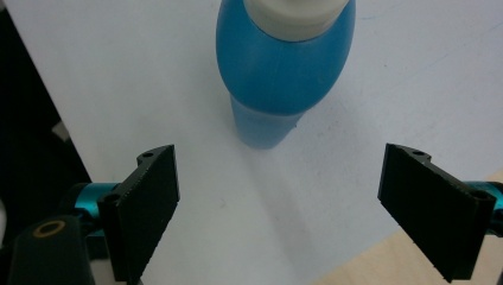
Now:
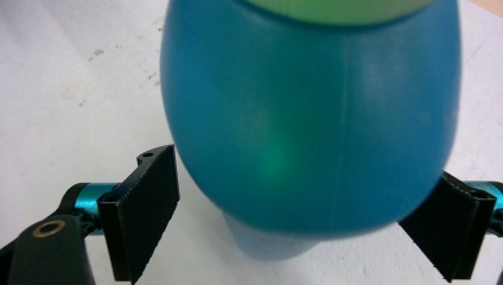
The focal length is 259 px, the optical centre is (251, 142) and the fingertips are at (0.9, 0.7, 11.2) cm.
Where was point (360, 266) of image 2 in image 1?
[316, 170]
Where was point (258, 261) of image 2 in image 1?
[254, 150]
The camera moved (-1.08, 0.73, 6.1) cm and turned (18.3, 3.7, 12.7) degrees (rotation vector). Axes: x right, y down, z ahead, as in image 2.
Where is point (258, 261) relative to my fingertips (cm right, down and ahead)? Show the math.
Match in image 1: (254, 150)
Lens distortion: small
Without the rotation = (254, 150) rotated by (-18.3, -3.7, -12.7) degrees = (248, 237)
Shift in y = 237 - 261 = -24 px
Pixels from centre = 237 - 142 = 95 px
Depth = (focal length × move down - pixels from centre × move ahead) / shift = (259 × 0.73 - 95 × 6.1) / (-24) = (189.07 - 579.5) / (-24) = -390.43 / (-24) = 16.3 cm
Right of the camera = (x - centre x) × depth / focal length = (258 - 251) × 16.3 / 259 = 0.4 cm
Down from the camera = (y - centre y) × depth / focal length = (261 - 142) × 16.3 / 259 = 7.5 cm
Offset = (right, down, depth) - fingertips = (0.4, 7.5, 16.3) - (0.9, 0.7, 11.2) = (-0.5, 6.8, 5.1) cm
If I closed now, would that point be between the fingertips? no
